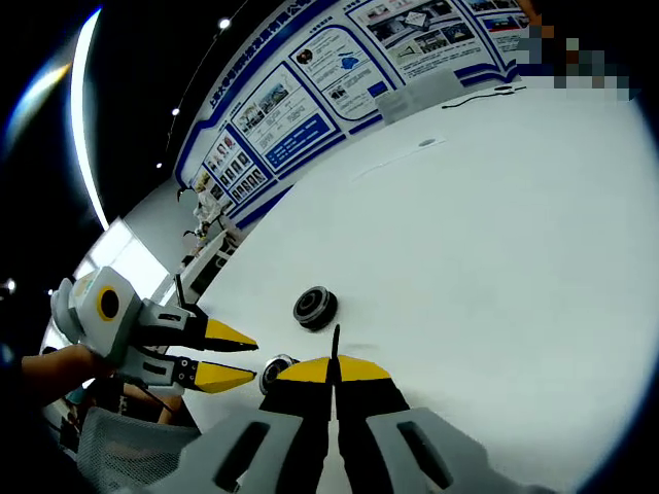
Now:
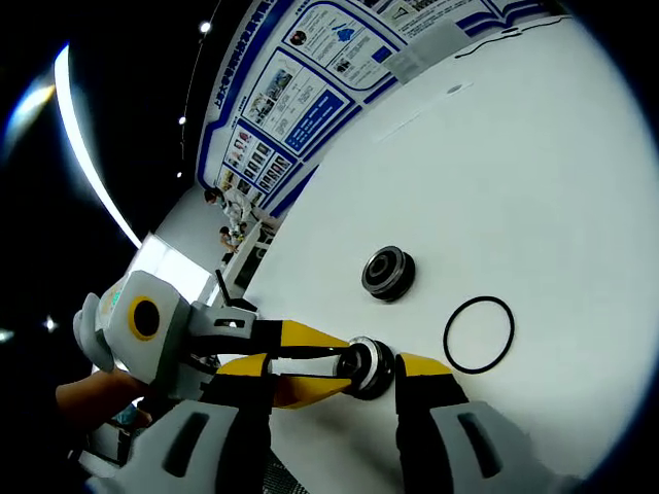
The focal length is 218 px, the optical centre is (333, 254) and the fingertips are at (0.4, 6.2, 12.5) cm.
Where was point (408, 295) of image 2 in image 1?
[328, 328]
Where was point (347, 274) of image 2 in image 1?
[285, 301]
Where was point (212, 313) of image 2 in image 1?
[158, 309]
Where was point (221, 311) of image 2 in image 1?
[167, 308]
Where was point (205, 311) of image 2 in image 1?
[152, 307]
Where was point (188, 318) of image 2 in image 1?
[139, 311]
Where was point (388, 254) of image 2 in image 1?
[316, 293]
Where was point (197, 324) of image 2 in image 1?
[144, 316]
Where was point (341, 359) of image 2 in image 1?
[266, 369]
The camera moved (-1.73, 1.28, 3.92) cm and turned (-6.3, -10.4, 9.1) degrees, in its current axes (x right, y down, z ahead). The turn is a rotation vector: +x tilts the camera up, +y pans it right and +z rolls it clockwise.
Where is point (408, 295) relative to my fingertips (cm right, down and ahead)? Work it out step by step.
Match in image 1: (328, 328)
Lens distortion: too large to triangulate
Estimated depth ~ 15.3 cm
Right of the camera ~ 5.5 cm
Down from the camera ~ 3.1 cm
Offset = (right, down, depth) - fingertips = (5.5, 3.1, 15.3) - (0.4, 6.2, 12.5) = (5.1, -3.1, 2.8) cm
Is that point where the fingertips would close? no
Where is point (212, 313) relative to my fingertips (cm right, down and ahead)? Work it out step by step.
Match in image 1: (158, 309)
Lens distortion: too large to triangulate
Estimated depth ~ 14.7 cm
Right of the camera ~ -9.4 cm
Down from the camera ~ 4.6 cm
Offset = (right, down, depth) - fingertips = (-9.4, 4.6, 14.7) - (0.4, 6.2, 12.5) = (-9.8, -1.6, 2.2) cm
Is that point where the fingertips would close? no
